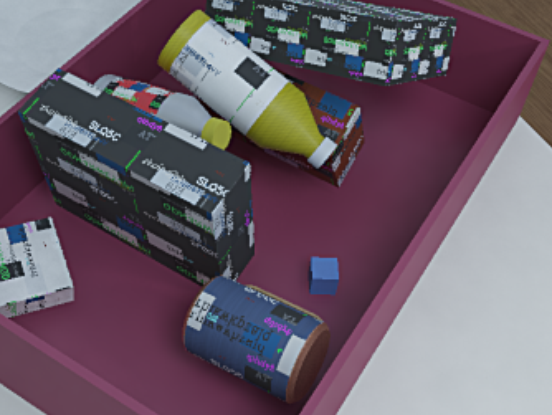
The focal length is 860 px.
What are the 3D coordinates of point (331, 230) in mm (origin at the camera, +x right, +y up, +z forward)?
(57, -24, 906)

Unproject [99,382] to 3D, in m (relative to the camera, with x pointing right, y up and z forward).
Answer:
(-0.132, -0.131, 0.640)

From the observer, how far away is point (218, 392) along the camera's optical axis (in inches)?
30.45

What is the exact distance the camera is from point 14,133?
32.65 inches

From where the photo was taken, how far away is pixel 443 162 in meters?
0.98

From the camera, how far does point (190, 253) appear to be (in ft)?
2.61

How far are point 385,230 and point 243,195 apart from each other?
0.22m

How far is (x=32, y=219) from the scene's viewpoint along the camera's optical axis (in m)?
0.88

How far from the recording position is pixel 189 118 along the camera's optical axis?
78.7 cm

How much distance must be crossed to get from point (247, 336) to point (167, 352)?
112 mm

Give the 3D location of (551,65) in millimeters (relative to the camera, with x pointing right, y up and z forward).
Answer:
(687, 357, 2211)

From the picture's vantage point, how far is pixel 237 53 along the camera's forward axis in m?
0.81

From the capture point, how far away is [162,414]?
755 mm

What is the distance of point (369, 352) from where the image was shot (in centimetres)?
78.3
